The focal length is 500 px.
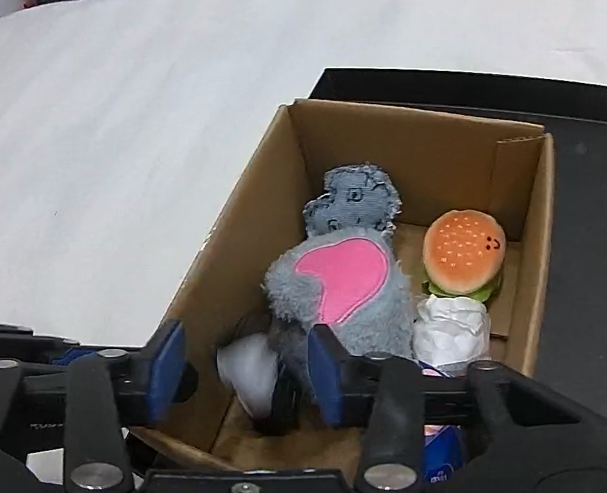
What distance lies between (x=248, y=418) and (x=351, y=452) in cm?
6.1

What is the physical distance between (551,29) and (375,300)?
0.407 metres

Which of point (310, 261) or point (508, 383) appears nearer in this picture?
point (508, 383)

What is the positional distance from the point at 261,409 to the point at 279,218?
114 millimetres

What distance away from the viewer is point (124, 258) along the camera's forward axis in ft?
1.268

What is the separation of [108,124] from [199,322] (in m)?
0.369

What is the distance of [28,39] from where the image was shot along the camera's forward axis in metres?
0.776

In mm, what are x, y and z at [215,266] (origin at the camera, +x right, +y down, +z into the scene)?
(-43, 10, 243)

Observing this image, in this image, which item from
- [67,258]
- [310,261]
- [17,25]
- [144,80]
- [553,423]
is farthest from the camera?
[17,25]

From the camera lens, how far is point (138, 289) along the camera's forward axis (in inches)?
14.32

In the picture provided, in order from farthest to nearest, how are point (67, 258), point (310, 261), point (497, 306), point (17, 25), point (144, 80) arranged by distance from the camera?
point (17, 25)
point (144, 80)
point (67, 258)
point (497, 306)
point (310, 261)

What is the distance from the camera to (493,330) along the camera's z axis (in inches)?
10.56

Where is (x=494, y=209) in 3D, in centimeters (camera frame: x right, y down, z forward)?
(11.7, -2.1, 29.0)

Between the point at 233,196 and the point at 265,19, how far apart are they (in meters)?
0.415

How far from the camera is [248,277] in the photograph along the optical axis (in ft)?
0.888

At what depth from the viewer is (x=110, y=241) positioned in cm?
40.2

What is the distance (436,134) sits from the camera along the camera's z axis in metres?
0.266

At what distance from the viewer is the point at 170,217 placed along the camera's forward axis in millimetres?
404

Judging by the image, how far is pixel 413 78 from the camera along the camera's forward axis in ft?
1.277

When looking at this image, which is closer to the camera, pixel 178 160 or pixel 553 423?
pixel 553 423

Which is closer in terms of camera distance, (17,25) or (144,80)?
(144,80)

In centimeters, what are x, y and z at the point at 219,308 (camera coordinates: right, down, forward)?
(-4.2, 3.2, 24.9)

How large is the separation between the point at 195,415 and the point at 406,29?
0.444m
